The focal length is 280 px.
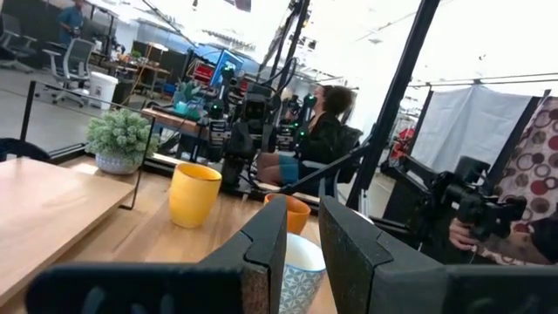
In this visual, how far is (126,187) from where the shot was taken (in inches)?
19.59

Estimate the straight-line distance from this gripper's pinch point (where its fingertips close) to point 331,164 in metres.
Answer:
0.696

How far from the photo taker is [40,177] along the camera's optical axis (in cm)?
43.9

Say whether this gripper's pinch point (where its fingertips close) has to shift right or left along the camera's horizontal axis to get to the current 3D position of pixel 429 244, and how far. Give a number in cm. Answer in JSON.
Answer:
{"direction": "right", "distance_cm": 44.8}

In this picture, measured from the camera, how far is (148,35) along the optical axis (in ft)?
15.041

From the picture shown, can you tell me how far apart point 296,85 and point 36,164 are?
445.3 cm

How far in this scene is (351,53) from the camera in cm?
452.9

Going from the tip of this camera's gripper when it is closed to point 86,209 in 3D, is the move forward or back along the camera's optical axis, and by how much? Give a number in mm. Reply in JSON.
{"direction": "forward", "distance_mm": 284}

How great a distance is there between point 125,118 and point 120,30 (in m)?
4.964

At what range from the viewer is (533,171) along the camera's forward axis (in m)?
1.904

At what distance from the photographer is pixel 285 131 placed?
0.623 m

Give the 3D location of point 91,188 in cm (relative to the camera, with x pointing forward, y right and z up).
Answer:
(45.3, -30.6, -4.7)

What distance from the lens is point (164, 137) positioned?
5.947 feet

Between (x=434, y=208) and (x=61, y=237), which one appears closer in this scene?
(x=61, y=237)

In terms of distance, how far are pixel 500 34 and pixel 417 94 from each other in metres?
0.997

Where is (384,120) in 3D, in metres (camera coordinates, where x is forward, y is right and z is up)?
(0.778, 0.285, 0.107)

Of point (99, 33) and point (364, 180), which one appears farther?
point (99, 33)

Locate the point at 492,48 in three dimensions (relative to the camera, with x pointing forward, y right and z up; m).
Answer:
(2.609, 1.974, 1.039)

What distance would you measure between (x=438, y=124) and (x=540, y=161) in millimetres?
1052

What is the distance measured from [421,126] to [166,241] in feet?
10.441

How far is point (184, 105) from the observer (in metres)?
2.038

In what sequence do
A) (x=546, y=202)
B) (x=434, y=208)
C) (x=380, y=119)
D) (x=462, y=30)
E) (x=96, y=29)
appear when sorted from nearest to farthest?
(x=380, y=119), (x=434, y=208), (x=546, y=202), (x=462, y=30), (x=96, y=29)

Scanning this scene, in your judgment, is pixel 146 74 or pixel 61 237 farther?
pixel 146 74

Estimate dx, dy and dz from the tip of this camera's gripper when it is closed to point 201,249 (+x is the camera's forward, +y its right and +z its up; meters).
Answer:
(0.358, -0.141, -0.131)

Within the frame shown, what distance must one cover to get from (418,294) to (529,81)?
2933mm

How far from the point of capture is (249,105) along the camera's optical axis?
60.1cm

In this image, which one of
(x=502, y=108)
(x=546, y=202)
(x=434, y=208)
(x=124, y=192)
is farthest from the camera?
(x=502, y=108)
